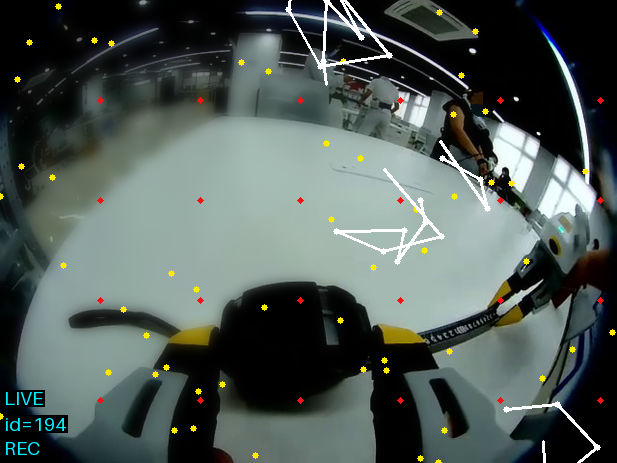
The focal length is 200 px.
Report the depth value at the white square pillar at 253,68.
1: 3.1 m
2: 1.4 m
1
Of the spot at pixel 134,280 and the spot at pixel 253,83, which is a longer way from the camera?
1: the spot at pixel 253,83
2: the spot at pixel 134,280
1
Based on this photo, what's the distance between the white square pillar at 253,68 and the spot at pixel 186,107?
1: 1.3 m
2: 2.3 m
2
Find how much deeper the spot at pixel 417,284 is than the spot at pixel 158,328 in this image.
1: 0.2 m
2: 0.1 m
2
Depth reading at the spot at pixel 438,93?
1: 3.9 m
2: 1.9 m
1
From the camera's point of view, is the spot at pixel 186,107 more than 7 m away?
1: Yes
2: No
2
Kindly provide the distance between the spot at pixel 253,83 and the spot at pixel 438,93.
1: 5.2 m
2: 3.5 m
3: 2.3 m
1
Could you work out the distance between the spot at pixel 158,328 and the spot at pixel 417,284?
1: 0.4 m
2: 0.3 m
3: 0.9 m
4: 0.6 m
2
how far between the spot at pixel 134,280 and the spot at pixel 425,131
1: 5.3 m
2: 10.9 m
1
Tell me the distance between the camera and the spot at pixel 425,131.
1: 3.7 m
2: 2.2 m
1
